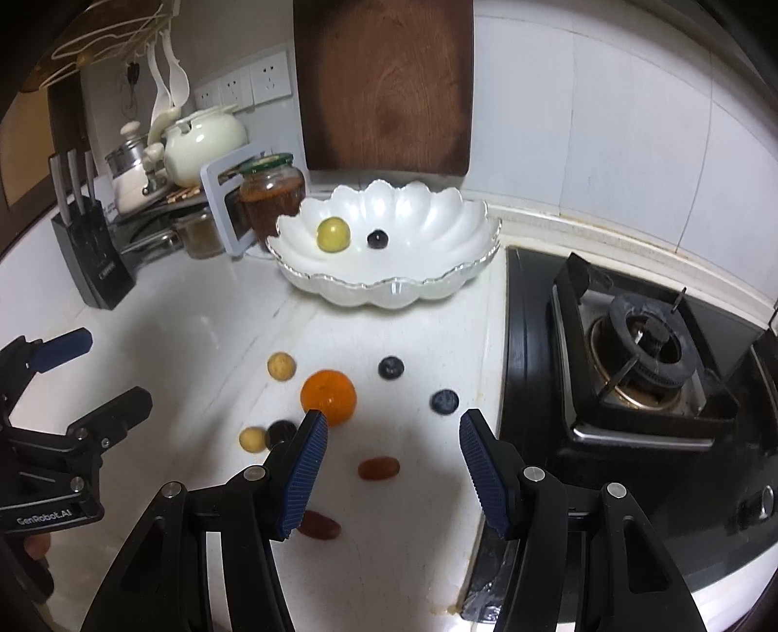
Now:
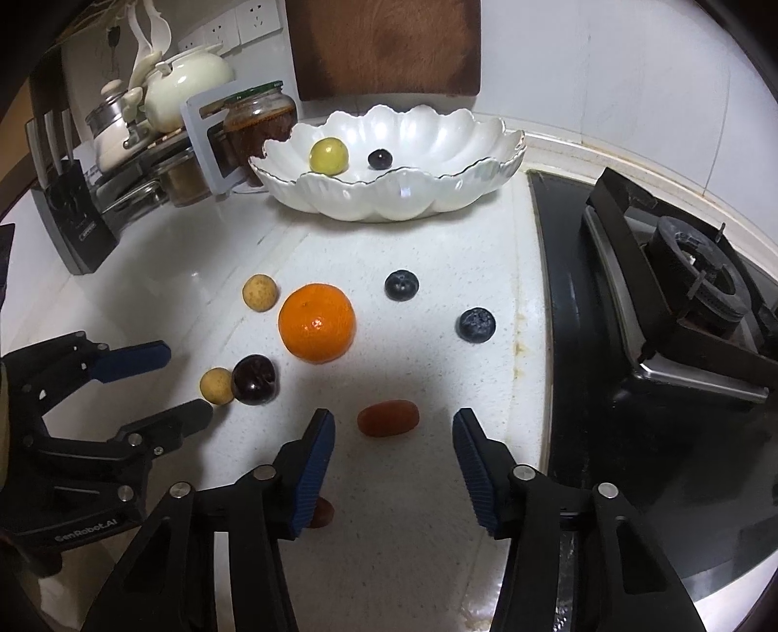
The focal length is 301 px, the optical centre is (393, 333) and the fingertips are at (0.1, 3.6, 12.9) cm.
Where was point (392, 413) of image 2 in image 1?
[382, 465]
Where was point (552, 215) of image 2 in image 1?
[521, 296]
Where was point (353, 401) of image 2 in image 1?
[354, 455]
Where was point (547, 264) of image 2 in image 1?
[507, 347]
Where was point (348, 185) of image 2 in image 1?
[351, 287]
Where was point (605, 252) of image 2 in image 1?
[561, 331]
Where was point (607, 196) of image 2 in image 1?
[567, 282]
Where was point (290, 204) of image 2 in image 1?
[301, 287]
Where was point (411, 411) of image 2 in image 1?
[395, 464]
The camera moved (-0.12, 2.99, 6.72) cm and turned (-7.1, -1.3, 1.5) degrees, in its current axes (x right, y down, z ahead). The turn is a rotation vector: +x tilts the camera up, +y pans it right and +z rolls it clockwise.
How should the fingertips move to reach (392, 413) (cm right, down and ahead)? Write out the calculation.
Match in image 1: (382, 465)
Lens distortion: too large to triangulate
Depth by eye ≈ 13.8 cm
Right of the camera = (x - centre x) × depth / focal length = (392 - 393) × 13.8 / 301 = 0.0 cm
Down from the camera = (y - centre y) × depth / focal length = (413 - 333) × 13.8 / 301 = 3.7 cm
Offset = (right, down, depth) - fingertips = (0.0, 3.7, 13.8) - (0.1, 3.6, 12.9) = (-0.1, 0.1, 0.9) cm
Would closing now pinch that exact spot? maybe
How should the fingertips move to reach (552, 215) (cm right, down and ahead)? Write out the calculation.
Match in image 1: (521, 296)
Lens distortion: too large to triangulate
Depth by eye ≈ 25.4 cm
Right of the camera ≈ 16.0 cm
Down from the camera ≈ -12.0 cm
Offset = (right, down, depth) - fingertips = (16.0, -12.0, 25.4) - (0.1, 3.6, 12.9) = (15.9, -15.6, 12.5) cm
Would closing now pinch that exact spot? no
